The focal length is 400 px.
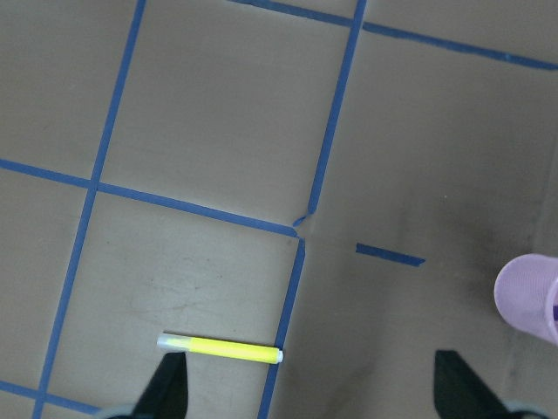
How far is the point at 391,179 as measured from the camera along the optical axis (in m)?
0.434

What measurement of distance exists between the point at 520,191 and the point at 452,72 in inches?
5.74

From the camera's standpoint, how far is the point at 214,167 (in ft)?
1.449

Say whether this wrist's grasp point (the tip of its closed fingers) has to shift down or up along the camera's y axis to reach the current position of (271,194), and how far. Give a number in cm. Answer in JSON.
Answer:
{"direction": "up", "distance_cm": 7.5}

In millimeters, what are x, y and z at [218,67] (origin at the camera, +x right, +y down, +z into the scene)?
(-71, -156, 446)

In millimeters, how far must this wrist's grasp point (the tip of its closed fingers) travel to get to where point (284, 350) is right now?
286

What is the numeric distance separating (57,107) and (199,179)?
0.180 metres

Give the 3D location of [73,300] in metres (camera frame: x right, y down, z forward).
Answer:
(-0.229, 0.100, 0.442)

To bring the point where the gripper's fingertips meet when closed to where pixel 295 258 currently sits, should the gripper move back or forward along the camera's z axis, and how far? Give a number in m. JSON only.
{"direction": "forward", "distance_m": 0.274}

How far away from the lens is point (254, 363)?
0.432 metres

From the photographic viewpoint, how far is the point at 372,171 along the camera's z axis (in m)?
0.435

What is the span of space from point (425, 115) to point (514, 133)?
9.7cm

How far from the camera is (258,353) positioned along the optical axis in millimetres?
422

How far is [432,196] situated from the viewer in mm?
432

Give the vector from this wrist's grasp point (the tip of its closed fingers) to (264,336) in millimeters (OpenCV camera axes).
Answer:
(-31, 78, 272)

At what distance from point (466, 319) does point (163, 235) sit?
1.102ft

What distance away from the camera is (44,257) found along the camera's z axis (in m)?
0.445

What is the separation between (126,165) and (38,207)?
109 mm

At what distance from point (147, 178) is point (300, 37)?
0.751 ft

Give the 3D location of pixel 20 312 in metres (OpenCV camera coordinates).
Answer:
(-0.290, 0.115, 0.444)

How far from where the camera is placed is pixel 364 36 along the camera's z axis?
1.447 ft

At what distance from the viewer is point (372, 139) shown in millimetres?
436
